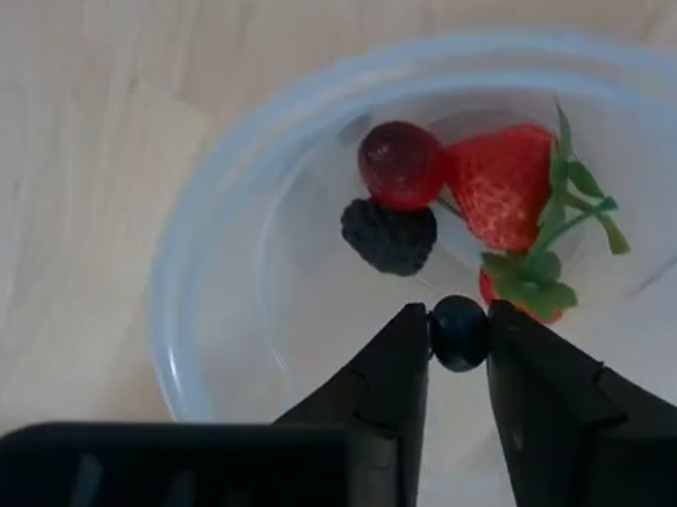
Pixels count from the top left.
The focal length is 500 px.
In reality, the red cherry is 2 centimeters wide.
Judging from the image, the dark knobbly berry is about 3 centimeters long.
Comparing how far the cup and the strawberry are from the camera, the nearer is the strawberry.
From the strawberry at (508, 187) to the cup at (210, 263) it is 11 centimeters.
